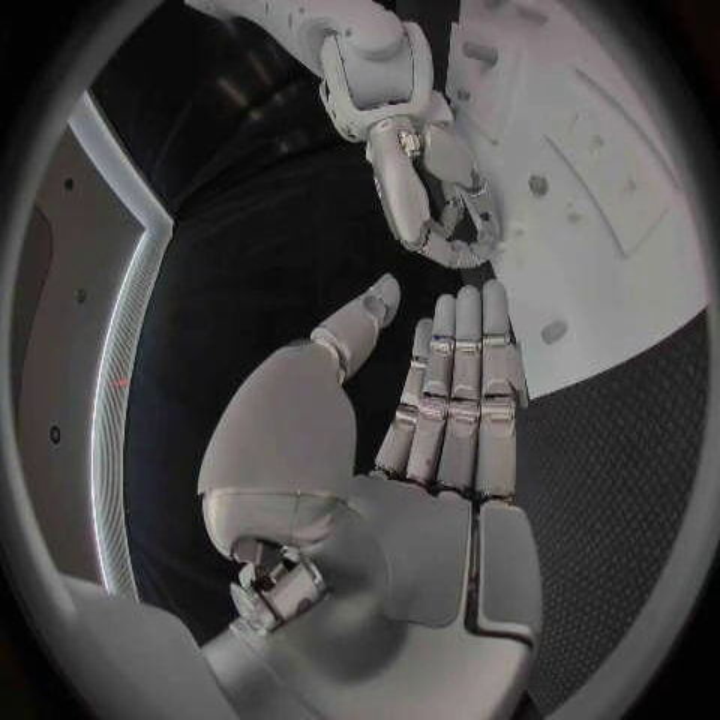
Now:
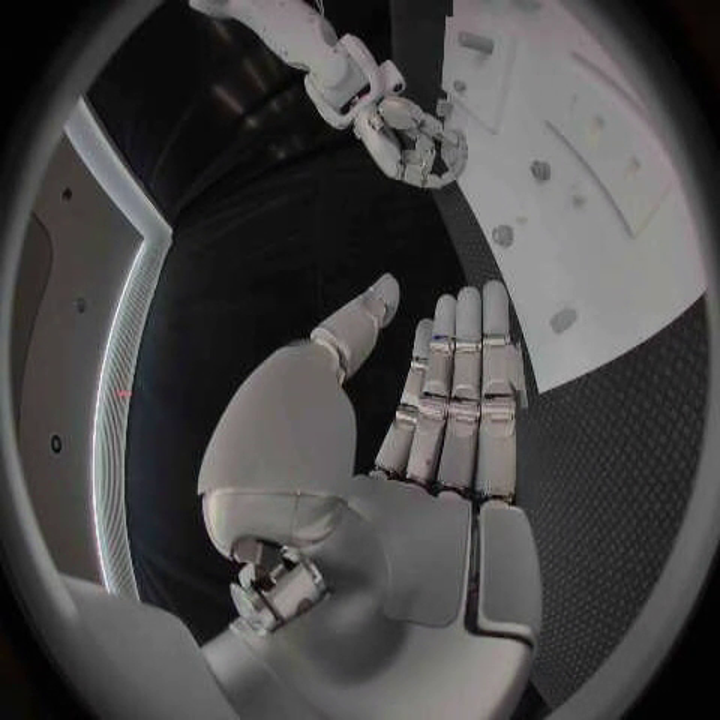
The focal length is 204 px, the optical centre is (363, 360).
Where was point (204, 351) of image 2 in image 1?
[204, 345]
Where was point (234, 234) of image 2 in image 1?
[235, 229]
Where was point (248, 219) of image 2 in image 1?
[249, 214]
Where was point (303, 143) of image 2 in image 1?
[306, 139]
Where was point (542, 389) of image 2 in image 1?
[532, 396]
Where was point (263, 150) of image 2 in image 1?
[265, 145]
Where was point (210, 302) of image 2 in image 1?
[210, 296]
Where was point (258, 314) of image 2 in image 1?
[258, 309]
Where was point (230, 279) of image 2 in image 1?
[230, 274]
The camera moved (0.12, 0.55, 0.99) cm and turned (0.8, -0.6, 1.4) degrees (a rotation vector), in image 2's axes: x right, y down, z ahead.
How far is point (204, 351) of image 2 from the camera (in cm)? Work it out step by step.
In image 1: (204, 345)
Lens distortion: too large to triangulate
Depth by eye ~ 75.1 cm
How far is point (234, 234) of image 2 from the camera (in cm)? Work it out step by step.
In image 1: (235, 229)
Lens distortion: too large to triangulate
Depth by eye ~ 99.8 cm
